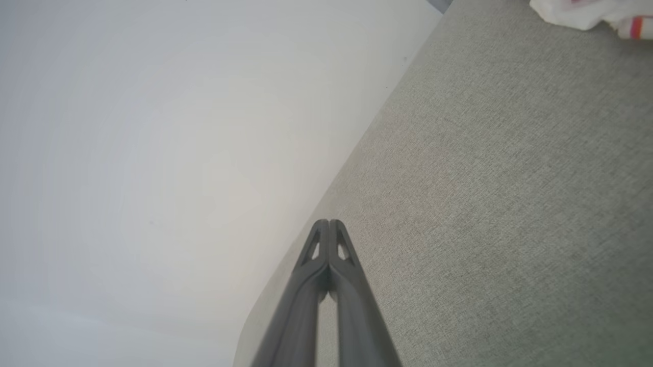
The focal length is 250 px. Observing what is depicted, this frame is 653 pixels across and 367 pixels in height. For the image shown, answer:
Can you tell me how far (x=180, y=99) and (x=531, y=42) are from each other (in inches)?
21.01

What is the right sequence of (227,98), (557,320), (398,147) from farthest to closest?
(227,98) → (398,147) → (557,320)

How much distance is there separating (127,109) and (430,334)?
0.594m

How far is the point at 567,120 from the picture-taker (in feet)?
0.463

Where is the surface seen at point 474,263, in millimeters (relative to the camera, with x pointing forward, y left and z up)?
(159, -95, -51)

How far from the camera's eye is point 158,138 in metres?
0.511

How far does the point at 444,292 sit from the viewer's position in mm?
170

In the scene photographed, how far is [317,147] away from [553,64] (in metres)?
0.466

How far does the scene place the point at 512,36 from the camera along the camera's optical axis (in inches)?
7.96

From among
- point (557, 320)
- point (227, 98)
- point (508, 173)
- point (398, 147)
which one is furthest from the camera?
point (227, 98)

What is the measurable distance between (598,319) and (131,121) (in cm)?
65.2

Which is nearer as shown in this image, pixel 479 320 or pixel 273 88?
pixel 479 320

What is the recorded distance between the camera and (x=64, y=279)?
63.3 centimetres

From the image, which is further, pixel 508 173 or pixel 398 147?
pixel 398 147

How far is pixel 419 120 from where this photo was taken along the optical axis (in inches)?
10.72

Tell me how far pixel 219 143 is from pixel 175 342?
745 millimetres

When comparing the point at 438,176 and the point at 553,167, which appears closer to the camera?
the point at 553,167

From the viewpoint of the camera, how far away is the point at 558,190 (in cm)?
13.3

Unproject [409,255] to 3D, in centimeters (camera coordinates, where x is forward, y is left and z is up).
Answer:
(20.6, -6.9, -5.9)

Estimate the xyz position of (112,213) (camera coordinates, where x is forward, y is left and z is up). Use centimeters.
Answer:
(57.2, 49.3, -7.0)

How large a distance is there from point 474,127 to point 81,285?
95.8cm

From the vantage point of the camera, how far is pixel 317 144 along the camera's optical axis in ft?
1.936

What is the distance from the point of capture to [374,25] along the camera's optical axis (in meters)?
0.491
